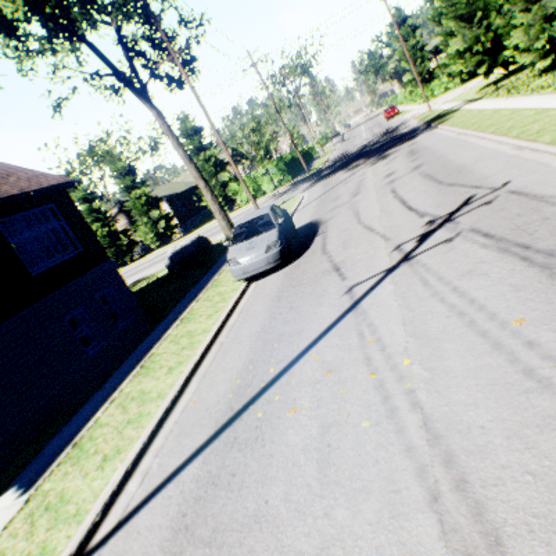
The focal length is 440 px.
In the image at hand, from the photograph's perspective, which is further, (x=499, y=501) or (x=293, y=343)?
(x=293, y=343)

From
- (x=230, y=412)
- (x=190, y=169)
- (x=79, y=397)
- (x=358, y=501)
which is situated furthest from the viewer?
(x=190, y=169)

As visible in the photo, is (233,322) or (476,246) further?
(233,322)

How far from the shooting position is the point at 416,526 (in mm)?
3569

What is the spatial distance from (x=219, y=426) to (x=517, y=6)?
2688cm

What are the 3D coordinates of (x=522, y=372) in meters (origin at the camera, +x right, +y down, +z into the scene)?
(2.48, 0.95, 4.46)

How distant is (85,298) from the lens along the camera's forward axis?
16.6m

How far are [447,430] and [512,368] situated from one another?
101cm

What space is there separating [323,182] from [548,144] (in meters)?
18.9

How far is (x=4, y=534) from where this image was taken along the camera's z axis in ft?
22.2

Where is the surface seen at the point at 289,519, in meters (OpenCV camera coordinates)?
(0.11, 2.30, 4.33)

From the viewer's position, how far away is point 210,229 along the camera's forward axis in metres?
40.2

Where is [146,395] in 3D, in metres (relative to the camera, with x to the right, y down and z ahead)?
(-2.62, 2.34, 9.06)

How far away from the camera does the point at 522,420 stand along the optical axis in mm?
3934

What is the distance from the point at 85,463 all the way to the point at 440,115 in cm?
3070

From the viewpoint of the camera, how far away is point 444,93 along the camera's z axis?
174 feet

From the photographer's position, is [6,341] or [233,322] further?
[6,341]

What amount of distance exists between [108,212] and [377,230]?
1709 inches

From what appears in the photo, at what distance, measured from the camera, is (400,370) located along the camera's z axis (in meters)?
5.57

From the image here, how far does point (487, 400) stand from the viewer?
4369 mm

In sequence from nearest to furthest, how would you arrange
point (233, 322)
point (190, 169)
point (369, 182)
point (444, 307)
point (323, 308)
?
point (444, 307) < point (323, 308) < point (233, 322) < point (369, 182) < point (190, 169)

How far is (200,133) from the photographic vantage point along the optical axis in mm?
42973

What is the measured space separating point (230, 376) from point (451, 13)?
3295 cm
